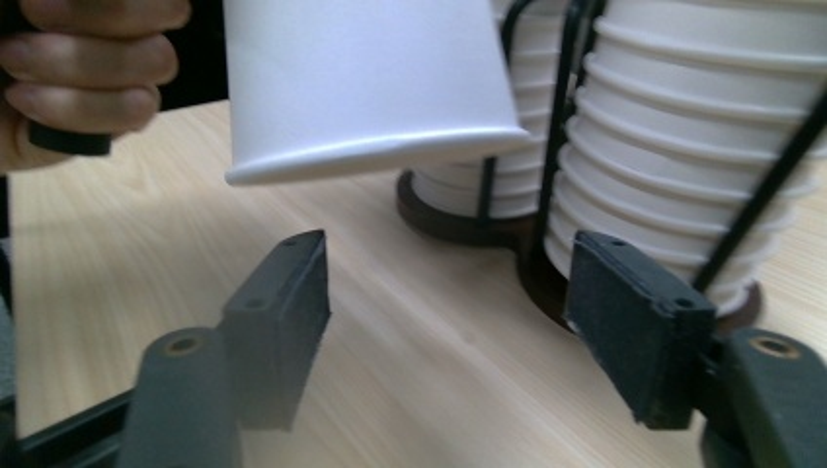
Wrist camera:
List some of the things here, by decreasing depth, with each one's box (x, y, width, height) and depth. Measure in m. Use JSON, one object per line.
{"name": "white paper cup", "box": [412, 170, 126, 48], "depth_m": 0.238}
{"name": "white paper cup", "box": [415, 166, 127, 31], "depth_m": 0.225}
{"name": "white paper cup", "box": [456, 136, 92, 36], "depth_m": 0.219}
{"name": "white paper cup", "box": [519, 111, 31, 29], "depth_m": 0.210}
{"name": "white paper cup", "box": [513, 82, 43, 33], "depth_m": 0.200}
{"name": "black wire cup holder", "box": [396, 0, 431, 332], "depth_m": 0.199}
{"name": "white paper cup", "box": [509, 53, 51, 33], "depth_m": 0.192}
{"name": "white paper cup", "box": [511, 16, 53, 37], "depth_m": 0.185}
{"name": "white paper cup", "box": [544, 232, 211, 86], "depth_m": 0.167}
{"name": "white paper cup", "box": [554, 176, 240, 78], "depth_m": 0.160}
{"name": "white paper cup", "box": [548, 203, 230, 86], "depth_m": 0.157}
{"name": "white paper cup", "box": [575, 76, 252, 84], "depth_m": 0.152}
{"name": "white paper cup", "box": [566, 113, 251, 84], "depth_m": 0.151}
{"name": "white paper cup", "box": [560, 144, 232, 82], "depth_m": 0.150}
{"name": "white paper cup", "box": [585, 37, 242, 84], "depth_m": 0.128}
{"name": "white paper cup", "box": [597, 0, 230, 70], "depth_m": 0.114}

